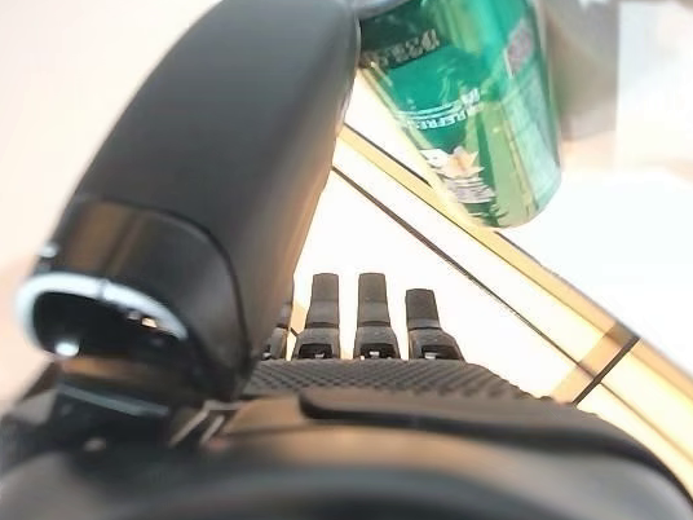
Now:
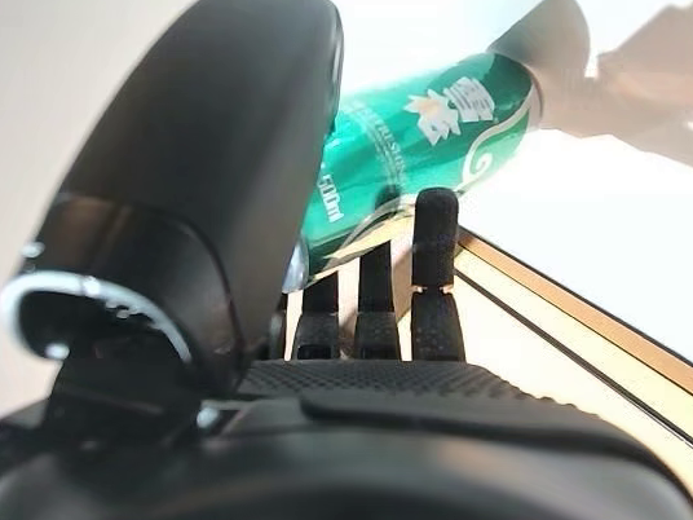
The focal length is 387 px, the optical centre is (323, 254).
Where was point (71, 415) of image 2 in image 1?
on the gripper
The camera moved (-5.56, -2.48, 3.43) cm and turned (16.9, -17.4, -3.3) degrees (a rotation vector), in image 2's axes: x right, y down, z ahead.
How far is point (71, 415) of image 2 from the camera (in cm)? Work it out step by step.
Match in image 1: it moves with the camera, so can't triangulate
Estimated depth ≈ 5.1 cm
